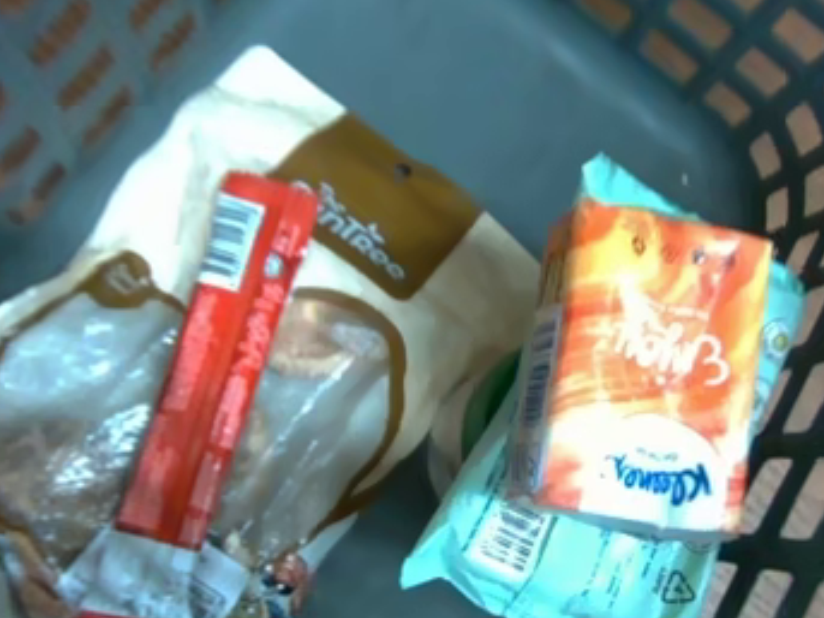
(1) Determine whether the orange packet seen at 633,434 is narrower than 3.4 cm.
Solution: No
(2) Based on this photo, what's the distance between the beige-and-brown Pantree snack bag seen at 13,417 and the red stick packet seen at 135,609?
Solution: Roughly 7.3 cm in a straight line.
(3) Give me the depth of the beige-and-brown Pantree snack bag seen at 13,417.
Solution: I'd estimate 24.6 cm.
